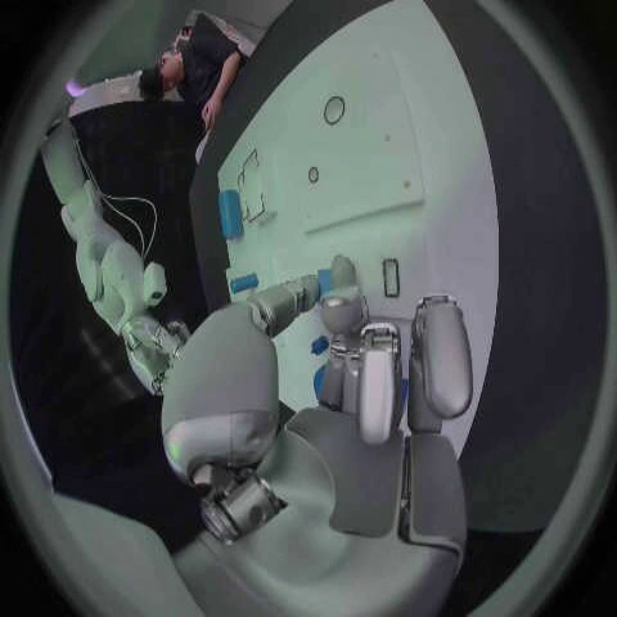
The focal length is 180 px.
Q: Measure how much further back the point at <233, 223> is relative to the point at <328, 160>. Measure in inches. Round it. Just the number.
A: 4
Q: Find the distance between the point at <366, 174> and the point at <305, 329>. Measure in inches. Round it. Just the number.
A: 6
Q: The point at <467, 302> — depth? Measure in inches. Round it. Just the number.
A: 4
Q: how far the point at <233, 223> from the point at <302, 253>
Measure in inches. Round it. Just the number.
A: 6
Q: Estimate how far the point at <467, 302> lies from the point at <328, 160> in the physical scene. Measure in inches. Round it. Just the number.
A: 6
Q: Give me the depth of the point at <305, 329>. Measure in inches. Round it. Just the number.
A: 9
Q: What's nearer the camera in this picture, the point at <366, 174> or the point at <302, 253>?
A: point at <366, 174>
